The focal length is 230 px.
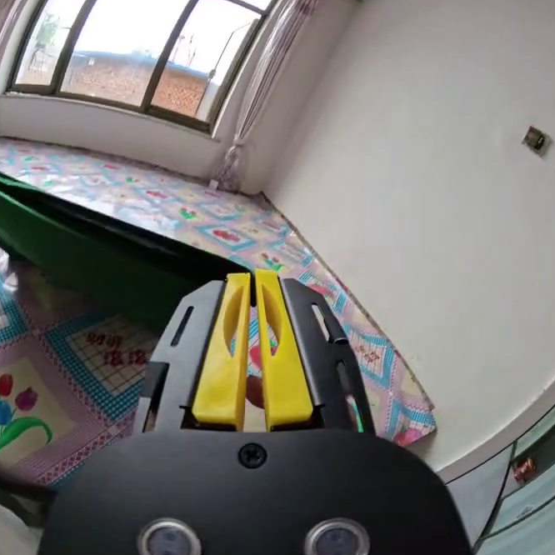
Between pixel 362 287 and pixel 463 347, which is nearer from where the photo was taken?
pixel 463 347

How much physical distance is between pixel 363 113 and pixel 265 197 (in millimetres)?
1206

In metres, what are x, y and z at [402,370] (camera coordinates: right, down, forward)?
(0.508, 0.369, 0.826)

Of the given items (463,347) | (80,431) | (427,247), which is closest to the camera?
(80,431)

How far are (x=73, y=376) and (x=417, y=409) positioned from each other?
104.7 centimetres

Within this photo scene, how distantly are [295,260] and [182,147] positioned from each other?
142.9 cm

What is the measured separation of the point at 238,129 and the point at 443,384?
2151 millimetres

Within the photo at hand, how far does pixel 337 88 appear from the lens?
55.61 inches

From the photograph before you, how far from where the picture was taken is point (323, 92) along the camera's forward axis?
1.558m

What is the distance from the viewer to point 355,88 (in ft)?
4.107

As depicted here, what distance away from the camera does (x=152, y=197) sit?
3.895ft

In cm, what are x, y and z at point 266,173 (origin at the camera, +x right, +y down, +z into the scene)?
(-9.9, -99.6, 211.7)

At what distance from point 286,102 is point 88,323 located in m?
2.132

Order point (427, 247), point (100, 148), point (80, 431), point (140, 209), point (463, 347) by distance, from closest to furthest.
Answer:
point (80, 431) < point (463, 347) < point (427, 247) < point (140, 209) < point (100, 148)

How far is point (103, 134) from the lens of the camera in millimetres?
1379

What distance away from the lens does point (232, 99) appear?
165.0 centimetres

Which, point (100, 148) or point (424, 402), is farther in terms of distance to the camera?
point (100, 148)

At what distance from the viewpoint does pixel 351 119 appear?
1.280 m

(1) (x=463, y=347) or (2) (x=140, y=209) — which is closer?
(1) (x=463, y=347)

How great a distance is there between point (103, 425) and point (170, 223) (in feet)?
3.019

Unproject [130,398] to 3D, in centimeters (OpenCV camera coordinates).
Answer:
(-28.4, 23.9, 36.5)

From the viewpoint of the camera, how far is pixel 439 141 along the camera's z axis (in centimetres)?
78.4

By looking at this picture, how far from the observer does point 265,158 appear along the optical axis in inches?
79.24
